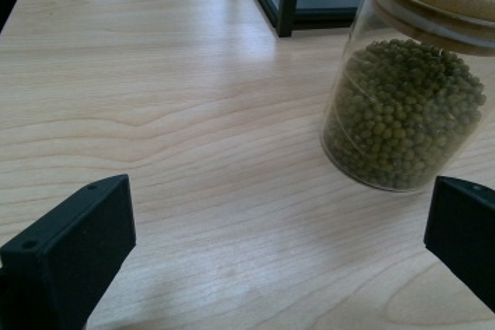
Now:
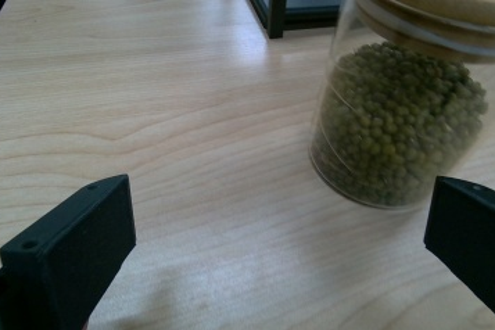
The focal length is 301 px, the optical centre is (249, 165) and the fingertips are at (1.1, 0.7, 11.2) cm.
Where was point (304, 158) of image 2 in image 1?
[317, 146]
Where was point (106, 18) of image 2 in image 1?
[120, 13]
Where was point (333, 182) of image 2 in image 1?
[345, 167]
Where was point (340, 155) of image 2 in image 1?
[354, 141]
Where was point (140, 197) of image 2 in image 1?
[166, 178]
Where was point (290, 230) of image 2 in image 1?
[306, 209]
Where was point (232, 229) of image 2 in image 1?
[253, 207]
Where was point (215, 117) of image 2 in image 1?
[232, 107]
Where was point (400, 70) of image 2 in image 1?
[407, 64]
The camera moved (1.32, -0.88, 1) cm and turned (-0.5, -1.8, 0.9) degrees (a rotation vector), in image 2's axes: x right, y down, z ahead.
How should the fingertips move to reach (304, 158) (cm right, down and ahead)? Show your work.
In image 1: (317, 146)
Lens distortion: small
With the camera's turn undone = (317, 146) rotated by (0.5, 1.8, -0.9) degrees = (327, 142)
Shift in x = 327 - 304 = 23 px
Pixels from centre = 327 - 249 = 78 px
Depth = (focal length * move right - pixels from centre * move ahead) / shift = (301 * 1.32 - 78 * 1) / 23 = (397.32 - 78) / 23 = 319.32 / 23 = 13.9 cm
Right of the camera = (x - centre x) * depth / focal length = (304 - 249) * 13.9 / 301 = 2.5 cm
Down from the camera = (y - centre y) * depth / focal length = (158 - 165) * 13.9 / 301 = -0.3 cm
From the fingertips = (right, down, depth) - fingertips = (2.5, -0.3, 13.9) - (1.1, 0.7, 11.2) = (1.4, -1.0, 2.7) cm
Between the fingers? no
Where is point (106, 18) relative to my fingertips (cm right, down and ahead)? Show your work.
In image 1: (120, 13)
Lens distortion: small
With the camera's turn undone = (120, 13) rotated by (0.5, 1.8, -0.9) degrees = (128, 14)
Shift in x = 128 - 106 = 22 px
Pixels from centre = 128 - 249 = -121 px
Depth = (focal length * move right - pixels from centre * move ahead) / shift = (301 * 1.32 - (-121) * 1) / 22 = (397.32 - (-121)) / 22 = 518.32 / 22 = 23.6 cm
Right of the camera: about -11.3 cm
Down from the camera: about -11.6 cm
From the fingertips = (right, down, depth) - fingertips = (-11.3, -11.6, 23.6) - (1.1, 0.7, 11.2) = (-12.4, -12.3, 12.4) cm
Between the fingers? no
